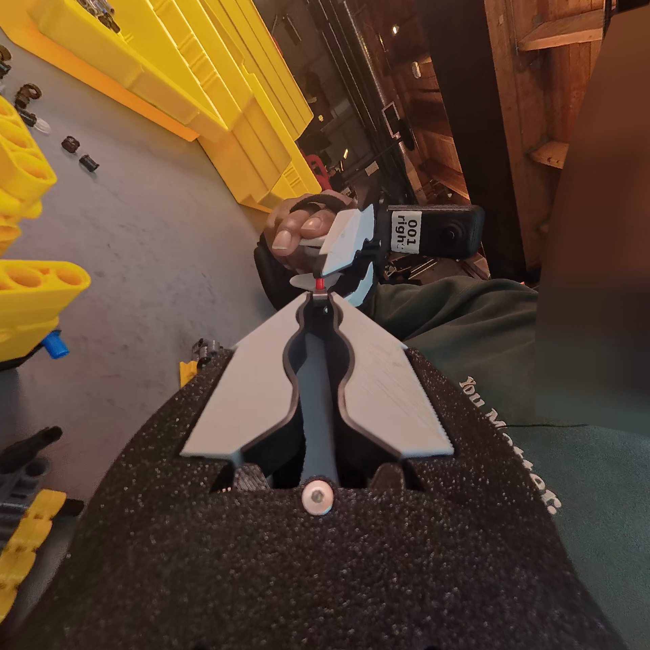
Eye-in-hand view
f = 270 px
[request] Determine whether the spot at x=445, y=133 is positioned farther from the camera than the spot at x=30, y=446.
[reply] yes
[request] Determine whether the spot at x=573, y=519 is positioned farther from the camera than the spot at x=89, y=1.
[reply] no
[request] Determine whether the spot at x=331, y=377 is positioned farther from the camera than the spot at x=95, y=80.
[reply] yes
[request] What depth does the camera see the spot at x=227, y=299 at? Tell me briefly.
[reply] Relative to the camera, the spot at x=227, y=299 sits at a depth of 0.251 m.
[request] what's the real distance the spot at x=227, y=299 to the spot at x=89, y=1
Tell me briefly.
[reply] Taking depth into account, the spot at x=227, y=299 and the spot at x=89, y=1 are 0.348 m apart.
